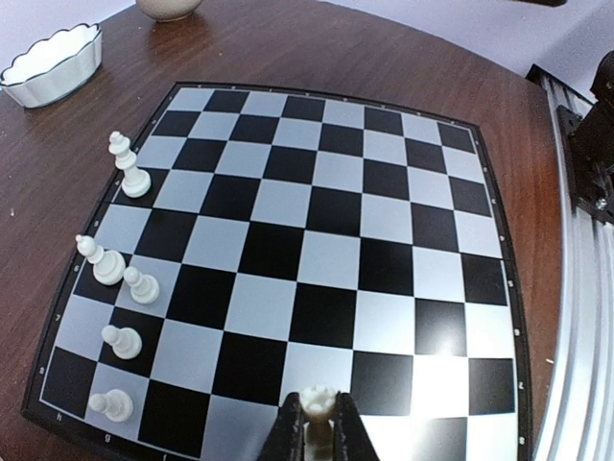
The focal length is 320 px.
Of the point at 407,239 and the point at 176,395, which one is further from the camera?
the point at 407,239

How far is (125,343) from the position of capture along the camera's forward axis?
0.130 metres

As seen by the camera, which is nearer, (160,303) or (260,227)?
(160,303)

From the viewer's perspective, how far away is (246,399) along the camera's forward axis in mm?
132

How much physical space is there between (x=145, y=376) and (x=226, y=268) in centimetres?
7.0

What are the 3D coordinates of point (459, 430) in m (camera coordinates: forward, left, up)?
(0.130, -0.071, -0.094)

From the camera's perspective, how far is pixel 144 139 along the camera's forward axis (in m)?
0.210

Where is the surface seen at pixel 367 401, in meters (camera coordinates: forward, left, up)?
(0.136, -0.024, -0.075)

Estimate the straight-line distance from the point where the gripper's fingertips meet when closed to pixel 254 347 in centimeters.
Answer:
6.0

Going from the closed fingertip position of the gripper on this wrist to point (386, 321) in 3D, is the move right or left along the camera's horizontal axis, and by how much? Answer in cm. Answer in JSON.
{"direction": "right", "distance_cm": 3.5}

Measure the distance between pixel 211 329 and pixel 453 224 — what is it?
0.511ft

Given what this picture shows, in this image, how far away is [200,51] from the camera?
0.313 meters

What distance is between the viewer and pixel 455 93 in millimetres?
309

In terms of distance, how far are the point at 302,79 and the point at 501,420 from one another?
1.038 feet

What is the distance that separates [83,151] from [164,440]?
0.237 metres

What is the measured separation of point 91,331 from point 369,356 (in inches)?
5.70

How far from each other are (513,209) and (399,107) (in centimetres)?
12.8

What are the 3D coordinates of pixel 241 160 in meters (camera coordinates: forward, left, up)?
(0.204, 0.049, 0.052)

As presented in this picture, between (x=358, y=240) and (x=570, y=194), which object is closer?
(x=358, y=240)

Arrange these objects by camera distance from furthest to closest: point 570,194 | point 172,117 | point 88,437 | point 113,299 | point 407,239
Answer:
point 570,194 > point 172,117 > point 407,239 > point 113,299 > point 88,437

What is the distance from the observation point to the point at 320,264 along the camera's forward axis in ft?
0.560

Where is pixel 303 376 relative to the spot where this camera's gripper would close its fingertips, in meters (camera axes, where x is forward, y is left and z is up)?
(0.047, 0.007, -0.010)

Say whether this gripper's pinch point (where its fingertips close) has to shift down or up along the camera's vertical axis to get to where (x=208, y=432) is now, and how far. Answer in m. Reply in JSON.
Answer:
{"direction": "down", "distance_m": 0.033}

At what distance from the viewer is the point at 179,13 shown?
1.158 ft

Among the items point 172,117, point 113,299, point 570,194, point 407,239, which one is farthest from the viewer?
point 570,194

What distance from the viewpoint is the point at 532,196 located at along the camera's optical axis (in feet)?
0.787

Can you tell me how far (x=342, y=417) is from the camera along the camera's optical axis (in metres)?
0.076
